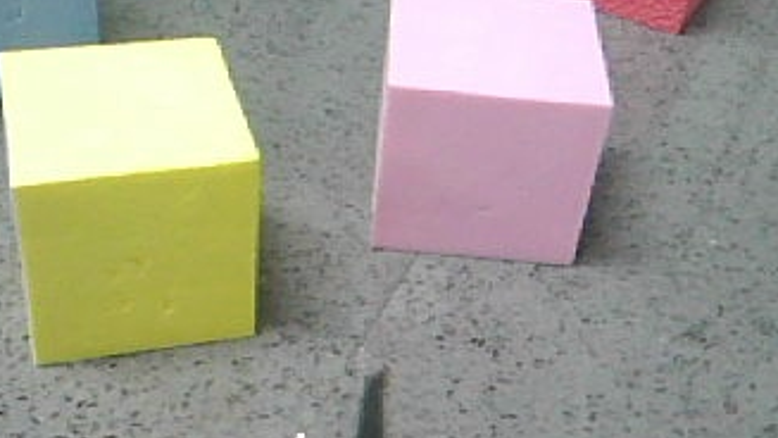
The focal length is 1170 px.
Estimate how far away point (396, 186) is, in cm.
34.4
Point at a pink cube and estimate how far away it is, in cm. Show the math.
Position in the image: (498, 94)
Opposite edges: (380, 114), (605, 134)
Span in pixels = √((605 - 380)² + (134 - 114)²) = 226 px
Physical span ≈ 6.3 cm
Distance from the camera = focal length · physical span / span in pixels = 1170 · 6.3 / 226 = 32.6 cm
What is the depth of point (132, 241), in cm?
29.4
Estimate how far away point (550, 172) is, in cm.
33.6
